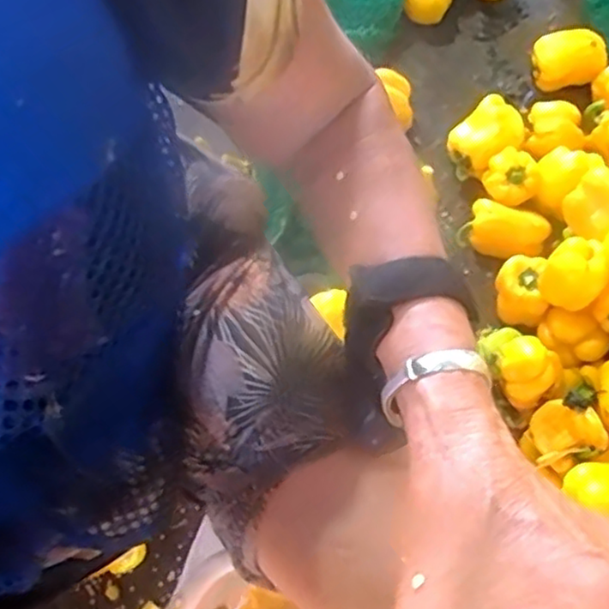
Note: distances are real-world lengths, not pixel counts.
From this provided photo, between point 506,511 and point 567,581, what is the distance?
29 millimetres

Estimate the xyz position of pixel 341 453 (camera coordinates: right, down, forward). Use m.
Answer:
(0.021, 0.078, 0.351)

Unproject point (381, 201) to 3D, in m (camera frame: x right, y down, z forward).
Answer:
(0.038, -0.049, 0.329)

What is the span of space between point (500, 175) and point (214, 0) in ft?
1.992

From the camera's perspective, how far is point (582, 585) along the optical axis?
0.203 metres

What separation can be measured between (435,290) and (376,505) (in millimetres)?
114

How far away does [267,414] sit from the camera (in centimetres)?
37.1

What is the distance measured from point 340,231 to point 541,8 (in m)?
0.787

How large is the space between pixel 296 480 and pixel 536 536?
16.1 cm

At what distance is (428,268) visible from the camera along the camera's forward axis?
297mm

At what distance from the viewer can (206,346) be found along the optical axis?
0.417 m

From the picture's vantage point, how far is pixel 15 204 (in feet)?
0.781

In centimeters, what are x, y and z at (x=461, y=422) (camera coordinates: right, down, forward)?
(5.9, 4.4, 24.7)

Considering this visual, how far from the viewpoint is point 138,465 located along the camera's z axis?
0.408 m

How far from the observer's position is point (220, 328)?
41.9cm

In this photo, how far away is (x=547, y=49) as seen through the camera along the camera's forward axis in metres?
0.882

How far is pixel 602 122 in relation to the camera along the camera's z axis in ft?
2.767
